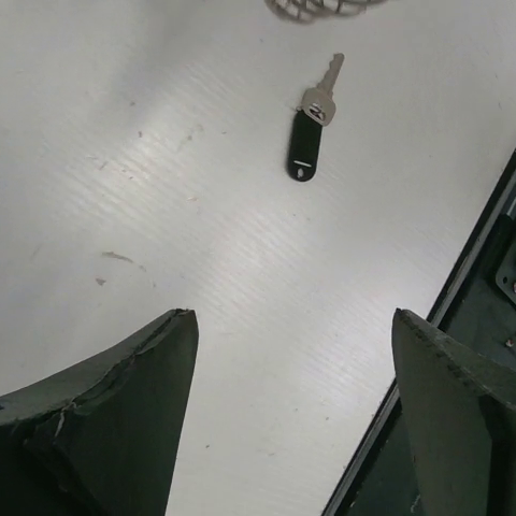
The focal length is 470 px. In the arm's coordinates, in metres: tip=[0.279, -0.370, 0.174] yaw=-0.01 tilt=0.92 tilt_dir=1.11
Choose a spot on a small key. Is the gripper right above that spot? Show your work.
Small key: pixel (315, 115)
Going straight down, the gripper lands at: (170, 274)
Gap right in the picture ≈ 0.095 m
Gap up in the picture ≈ 0.102 m
Picture right, in the arm's axes = (cos(yaw), sin(yaw)) = (cos(-0.01), sin(-0.01)) = (1.000, -0.010)
Picture up, in the arm's axes = (-sin(yaw), cos(yaw)) = (0.010, 1.000)
Move = gap right × picture right + gap up × picture up = 0.095 × (1.000, -0.010) + 0.102 × (0.010, 1.000) = (0.096, 0.101) m
New position = tip + move = (0.279, -0.370) + (0.096, 0.101) = (0.375, -0.269) m
Distance to move = √(0.096² + 0.101²) = 0.139 m
Lined up (within 0.02 m)? 0.139 ≥ 0.02, so no
